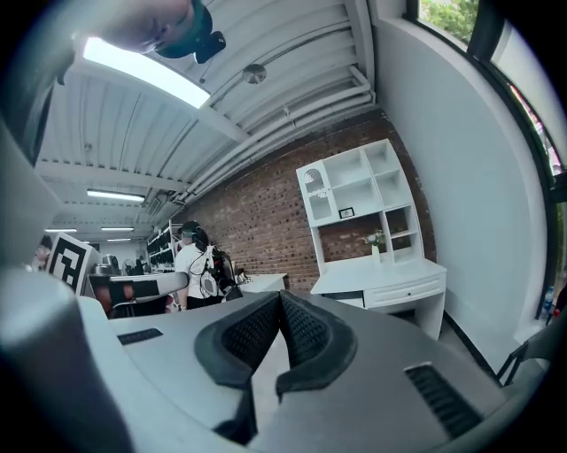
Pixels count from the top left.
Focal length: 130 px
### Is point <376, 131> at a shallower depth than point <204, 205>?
Yep

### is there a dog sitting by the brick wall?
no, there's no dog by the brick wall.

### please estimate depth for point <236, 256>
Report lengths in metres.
Approximately 2.18 meters.

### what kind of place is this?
an indoor workspace or office

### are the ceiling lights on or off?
they're on

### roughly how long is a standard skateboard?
a standard skateboard is about 80 cm long.

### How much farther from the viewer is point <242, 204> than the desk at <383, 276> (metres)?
Depth difference is 1.31 meters.

